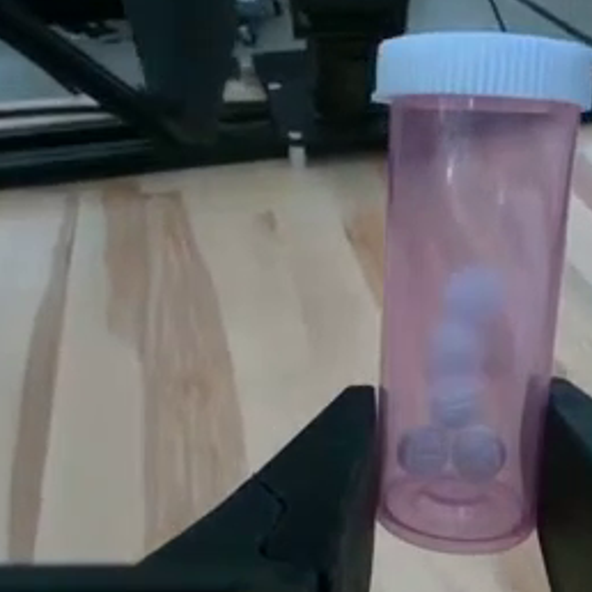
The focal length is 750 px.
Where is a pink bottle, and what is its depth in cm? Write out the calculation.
Position in the image: (489, 92)
Endpoints: (485, 35), (485, 551)
Apparent size = 551 - 35 = 516 px
Actual size ≈ 6.3 cm
Distance from the camera = focal length * actual size / apparent size = 750 * 6.3 / 516 = 9.2 cm
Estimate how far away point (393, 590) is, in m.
0.289
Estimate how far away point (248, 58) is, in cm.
71.9
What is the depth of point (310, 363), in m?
0.396
